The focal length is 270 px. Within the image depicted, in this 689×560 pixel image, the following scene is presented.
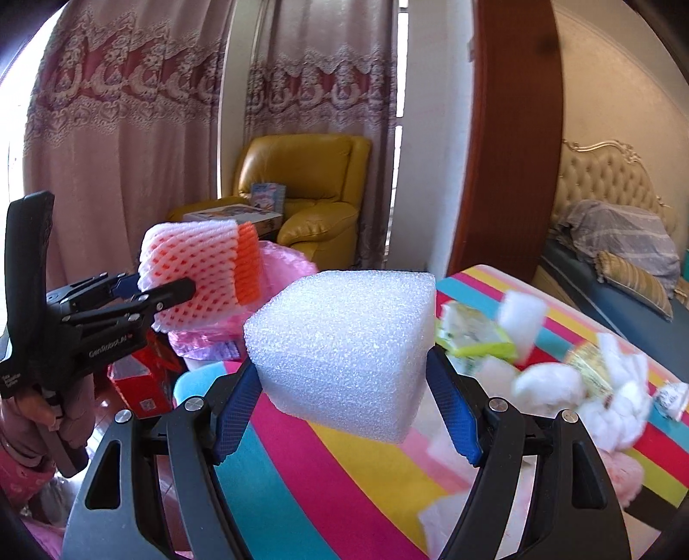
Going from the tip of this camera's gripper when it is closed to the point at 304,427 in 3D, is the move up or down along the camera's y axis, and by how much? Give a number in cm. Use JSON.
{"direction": "down", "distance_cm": 7.9}

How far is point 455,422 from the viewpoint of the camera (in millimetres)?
76

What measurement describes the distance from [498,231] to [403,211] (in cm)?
92.4

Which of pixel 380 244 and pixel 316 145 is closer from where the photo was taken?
pixel 316 145

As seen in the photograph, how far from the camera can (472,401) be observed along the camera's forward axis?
2.89 inches

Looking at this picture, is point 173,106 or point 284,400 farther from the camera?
point 173,106

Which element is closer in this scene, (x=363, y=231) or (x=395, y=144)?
(x=395, y=144)

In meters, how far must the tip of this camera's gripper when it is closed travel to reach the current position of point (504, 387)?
0.10

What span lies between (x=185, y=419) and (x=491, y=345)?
21.7cm

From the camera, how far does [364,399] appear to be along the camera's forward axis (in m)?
0.09

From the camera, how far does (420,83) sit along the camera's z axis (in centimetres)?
112.3

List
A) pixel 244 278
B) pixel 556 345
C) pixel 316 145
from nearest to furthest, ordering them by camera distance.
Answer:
1. pixel 244 278
2. pixel 556 345
3. pixel 316 145

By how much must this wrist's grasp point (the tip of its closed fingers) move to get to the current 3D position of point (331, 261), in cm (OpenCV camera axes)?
(-6.4, -13.8, 101.9)

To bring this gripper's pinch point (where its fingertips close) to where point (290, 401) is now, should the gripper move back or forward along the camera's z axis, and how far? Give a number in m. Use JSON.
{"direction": "back", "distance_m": 0.024}

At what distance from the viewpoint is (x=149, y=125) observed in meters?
0.83

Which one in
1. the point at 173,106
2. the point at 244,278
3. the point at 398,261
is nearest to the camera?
the point at 244,278

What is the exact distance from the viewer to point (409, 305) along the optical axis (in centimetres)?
10.2

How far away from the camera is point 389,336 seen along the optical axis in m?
0.09

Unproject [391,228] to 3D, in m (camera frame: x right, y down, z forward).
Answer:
(0.273, -0.341, 1.576)

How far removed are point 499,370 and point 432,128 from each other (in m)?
1.46

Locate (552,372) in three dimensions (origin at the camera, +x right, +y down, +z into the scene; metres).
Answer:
(0.170, 0.072, 0.161)

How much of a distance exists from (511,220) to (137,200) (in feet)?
4.93

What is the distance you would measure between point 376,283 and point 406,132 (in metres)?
1.49

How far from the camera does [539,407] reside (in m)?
0.15

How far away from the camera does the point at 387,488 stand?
0.15 m

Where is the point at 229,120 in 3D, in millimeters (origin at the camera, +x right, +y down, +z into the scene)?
(-763, -1079, 1376)

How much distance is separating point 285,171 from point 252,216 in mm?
456
